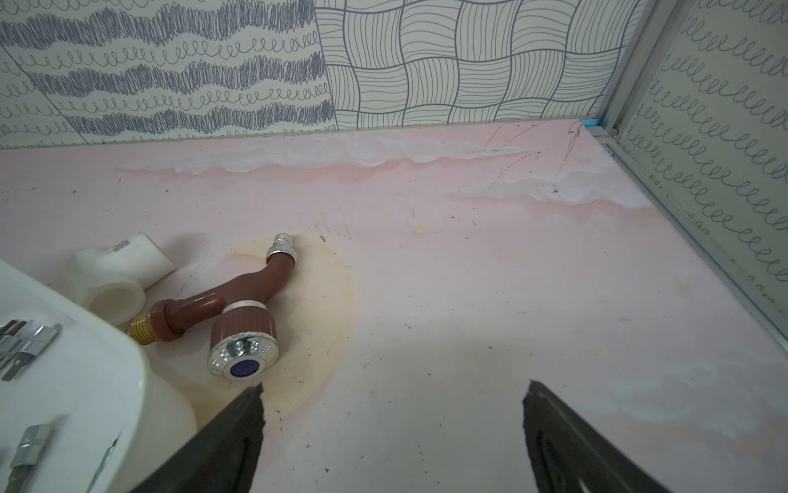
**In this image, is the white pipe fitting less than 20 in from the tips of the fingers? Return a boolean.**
True

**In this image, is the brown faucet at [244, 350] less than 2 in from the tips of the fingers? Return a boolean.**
False

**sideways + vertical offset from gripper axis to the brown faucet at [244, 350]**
Left 3.3 in, down 1.4 in

